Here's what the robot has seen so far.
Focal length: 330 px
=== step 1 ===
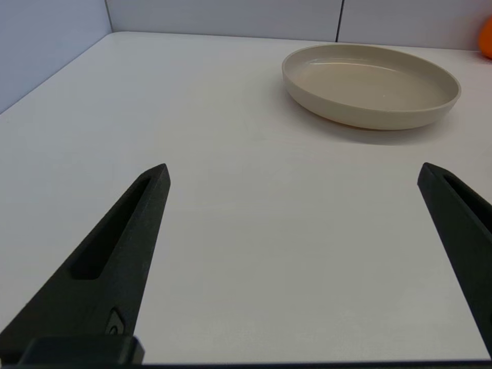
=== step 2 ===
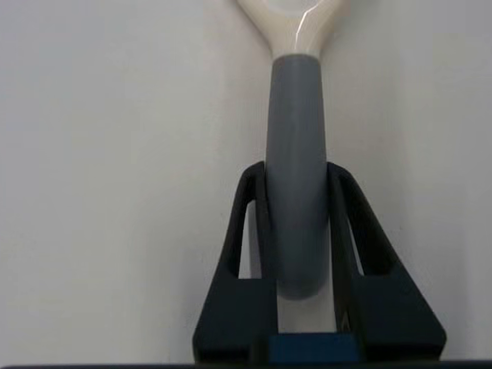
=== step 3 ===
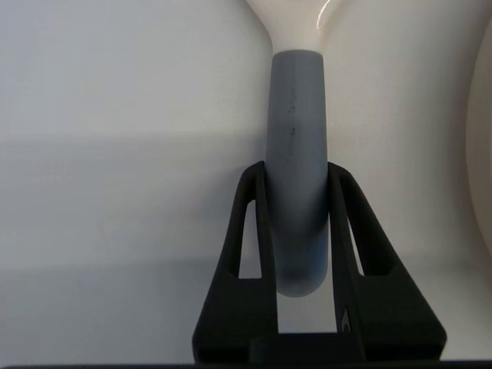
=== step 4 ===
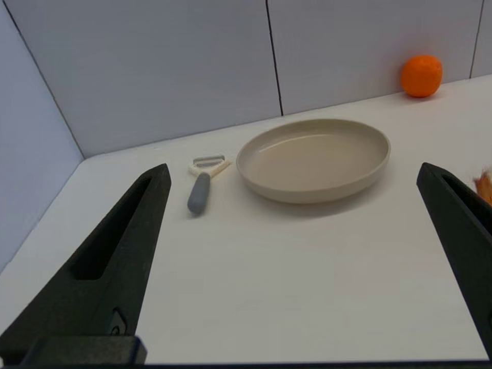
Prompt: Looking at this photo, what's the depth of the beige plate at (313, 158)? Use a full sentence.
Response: The camera sees the beige plate at (313, 158) at a depth of 484 mm.

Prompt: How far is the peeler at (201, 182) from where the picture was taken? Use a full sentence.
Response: By my estimate, the peeler at (201, 182) is 470 mm from the camera.

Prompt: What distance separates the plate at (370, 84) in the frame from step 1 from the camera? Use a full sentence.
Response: The z-distance from the camera to the plate at (370, 84) in the frame from step 1 is 426 mm.

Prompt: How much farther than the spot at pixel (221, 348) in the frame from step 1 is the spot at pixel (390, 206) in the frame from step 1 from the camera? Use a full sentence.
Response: The extra depth of the spot at pixel (390, 206) in the frame from step 1 over the spot at pixel (221, 348) in the frame from step 1 is 81 mm.

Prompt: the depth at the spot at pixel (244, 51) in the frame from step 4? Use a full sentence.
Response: The spot at pixel (244, 51) in the frame from step 4 sits 600 mm from the camera.

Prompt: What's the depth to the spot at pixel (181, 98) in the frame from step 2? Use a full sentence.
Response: The camera sees the spot at pixel (181, 98) in the frame from step 2 at a depth of 154 mm.

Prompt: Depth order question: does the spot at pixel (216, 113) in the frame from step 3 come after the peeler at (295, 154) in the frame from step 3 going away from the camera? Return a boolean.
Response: True

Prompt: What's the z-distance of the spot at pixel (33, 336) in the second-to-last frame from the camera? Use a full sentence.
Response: The spot at pixel (33, 336) in the second-to-last frame is at a depth of 136 mm.

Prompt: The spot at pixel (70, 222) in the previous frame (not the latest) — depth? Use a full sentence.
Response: The depth of the spot at pixel (70, 222) in the previous frame (not the latest) is 133 mm.

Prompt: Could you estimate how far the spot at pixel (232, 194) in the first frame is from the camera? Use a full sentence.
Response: The spot at pixel (232, 194) in the first frame appears at a camera distance of 269 mm.

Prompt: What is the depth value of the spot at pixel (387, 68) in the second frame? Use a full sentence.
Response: From where the picture was taken, the spot at pixel (387, 68) in the second frame is about 146 mm away.

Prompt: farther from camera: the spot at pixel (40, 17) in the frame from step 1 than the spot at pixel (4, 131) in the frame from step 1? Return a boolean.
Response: True

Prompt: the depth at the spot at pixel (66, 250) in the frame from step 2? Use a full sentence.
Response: Seen from the camera, the spot at pixel (66, 250) in the frame from step 2 lies at a depth of 154 mm.

